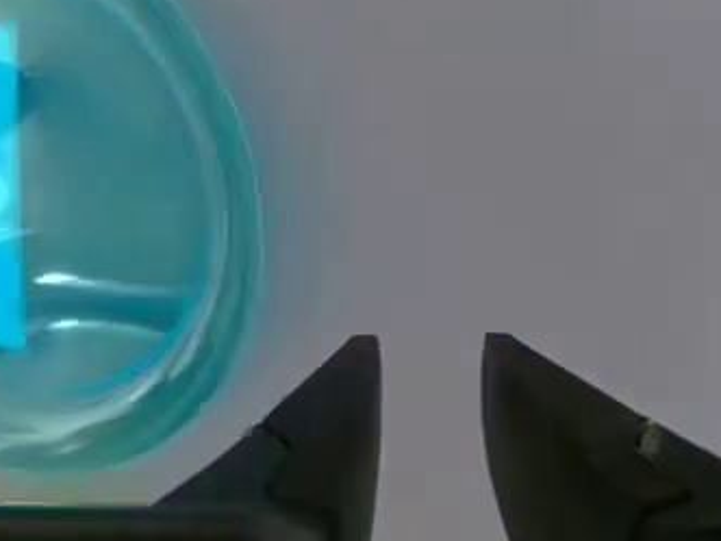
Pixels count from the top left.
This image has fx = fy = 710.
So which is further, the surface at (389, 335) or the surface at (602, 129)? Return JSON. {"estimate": "surface at (389, 335)"}
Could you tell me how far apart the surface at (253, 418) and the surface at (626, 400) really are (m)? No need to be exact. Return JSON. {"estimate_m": 0.10}
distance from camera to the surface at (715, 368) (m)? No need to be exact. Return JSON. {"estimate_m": 0.16}
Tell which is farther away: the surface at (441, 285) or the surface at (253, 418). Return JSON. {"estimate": "surface at (253, 418)"}
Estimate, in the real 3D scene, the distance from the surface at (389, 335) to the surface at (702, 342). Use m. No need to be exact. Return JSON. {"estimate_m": 0.07}
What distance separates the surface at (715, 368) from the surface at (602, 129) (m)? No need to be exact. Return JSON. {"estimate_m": 0.06}
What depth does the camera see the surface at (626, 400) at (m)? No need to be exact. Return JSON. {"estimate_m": 0.17}
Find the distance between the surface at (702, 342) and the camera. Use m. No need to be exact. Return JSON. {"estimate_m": 0.16}
